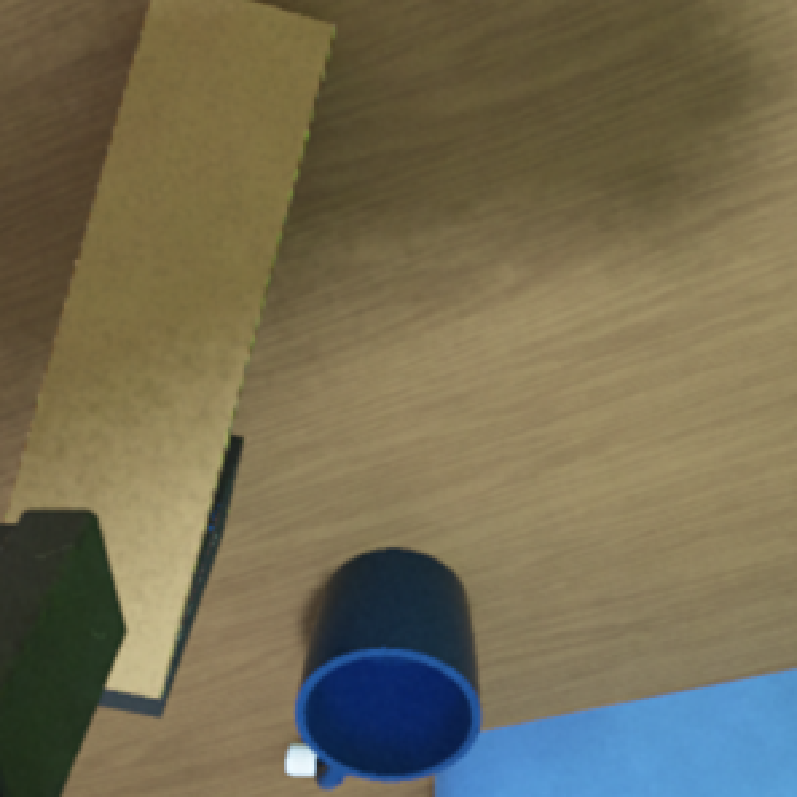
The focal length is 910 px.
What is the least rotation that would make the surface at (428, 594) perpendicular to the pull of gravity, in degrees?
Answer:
86 degrees
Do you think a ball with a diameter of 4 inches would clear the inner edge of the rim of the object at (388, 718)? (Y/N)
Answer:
N
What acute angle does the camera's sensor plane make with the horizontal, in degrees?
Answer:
30 degrees
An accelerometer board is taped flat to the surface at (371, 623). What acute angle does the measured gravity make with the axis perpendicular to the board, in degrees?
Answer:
89 degrees
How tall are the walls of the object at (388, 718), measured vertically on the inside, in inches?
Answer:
2 inches
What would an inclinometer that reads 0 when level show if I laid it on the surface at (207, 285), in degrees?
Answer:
31 degrees
